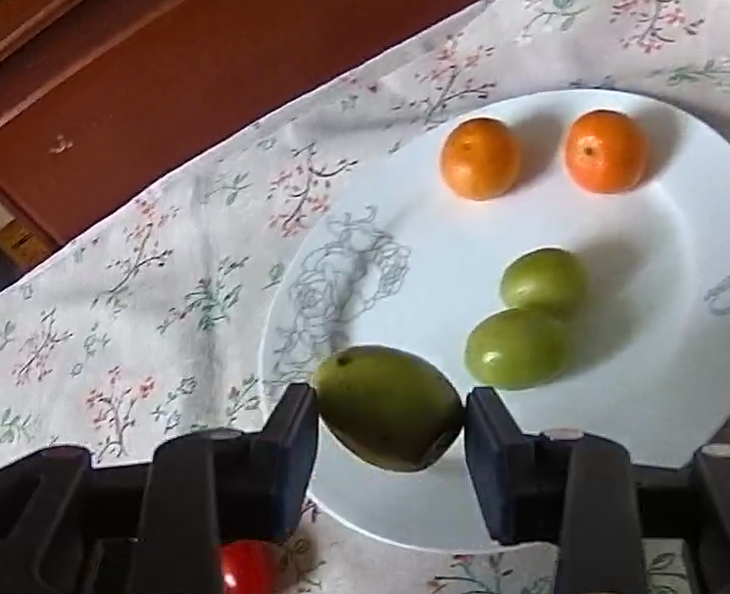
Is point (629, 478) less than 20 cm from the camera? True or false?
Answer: true
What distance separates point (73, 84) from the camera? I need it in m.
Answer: Depth: 0.385 m.
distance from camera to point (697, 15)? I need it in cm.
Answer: Close to 30.7 cm.
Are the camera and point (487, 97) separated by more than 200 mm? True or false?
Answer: true
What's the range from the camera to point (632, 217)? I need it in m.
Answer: Estimated at 0.263 m.
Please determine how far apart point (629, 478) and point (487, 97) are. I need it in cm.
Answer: ~29.4 cm
